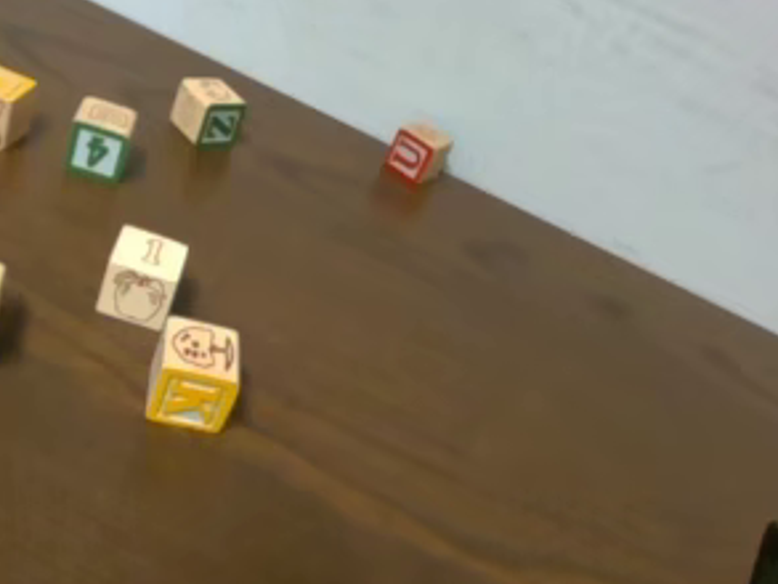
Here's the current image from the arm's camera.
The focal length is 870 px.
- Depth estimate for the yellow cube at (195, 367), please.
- 32.3 centimeters
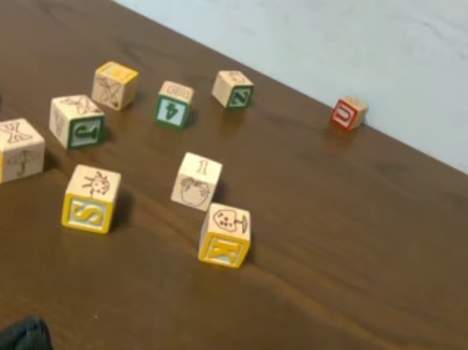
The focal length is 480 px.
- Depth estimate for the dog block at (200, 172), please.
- 36.5 centimeters
